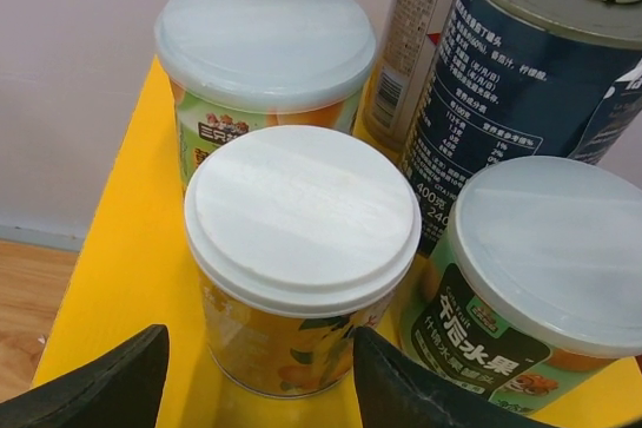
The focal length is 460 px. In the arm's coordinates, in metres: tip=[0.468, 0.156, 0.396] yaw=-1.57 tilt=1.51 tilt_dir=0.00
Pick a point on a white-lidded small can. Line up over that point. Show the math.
White-lidded small can: at (304, 221)
Going straight down, the gripper lands at: (259, 337)
Offset right in the image: about 0.010 m
Offset up in the image: about 0.007 m
Image right, in the arm's axes = (cos(yaw), sin(yaw)) = (cos(-1.57), sin(-1.57)) = (0.001, -1.000)
Image up, in the arm's axes = (-sin(yaw), cos(yaw)) = (1.000, 0.001)
Move = offset right * image right + offset up * image up = 0.010 * (0.001, -1.000) + 0.007 * (1.000, 0.001) = (0.007, -0.010) m
Goal = tip + move = (0.468, 0.156) + (0.007, -0.010) = (0.475, 0.146) m
Distance to move = sqrt(0.007^2 + (-0.010)^2) = 0.012 m
Lined up before the move (within 0.02 m)? 0.012 < 0.02, so yes
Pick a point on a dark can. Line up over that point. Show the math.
Dark can: at (535, 74)
Going straight down, the gripper lands at: (259, 337)
Offset right in the image: about 0.077 m
Offset up in the image: about 0.053 m
Image right, in the arm's axes = (cos(yaw), sin(yaw)) = (cos(-1.57), sin(-1.57)) = (0.001, -1.000)
Image up, in the arm's axes = (-sin(yaw), cos(yaw)) = (1.000, 0.001)
Move = offset right * image right + offset up * image up = 0.077 * (0.001, -1.000) + 0.053 * (1.000, 0.001) = (0.053, -0.077) m
Goal = tip + move = (0.468, 0.156) + (0.053, -0.077) = (0.521, 0.079) m
Distance to move = sqrt(0.053^2 + (-0.077)^2) = 0.093 m
Lined up before the move (within 0.02 m)? 0.093 >= 0.02, so no
